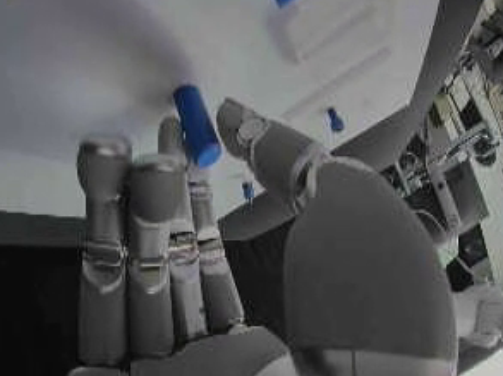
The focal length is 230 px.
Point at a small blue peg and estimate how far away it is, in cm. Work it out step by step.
Position in the image: (198, 126)
Opposite edges: (180, 88), (210, 167)
Apparent size = √((210 - 180)² + (167 - 88)²) = 85 px
Actual size ≈ 4.2 cm
Distance = focal length · actual size / apparent size = 230 · 4.2 / 85 = 11.4 cm
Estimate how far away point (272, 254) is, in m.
1.807
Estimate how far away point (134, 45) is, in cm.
9.6
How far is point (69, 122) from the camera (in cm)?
11.0
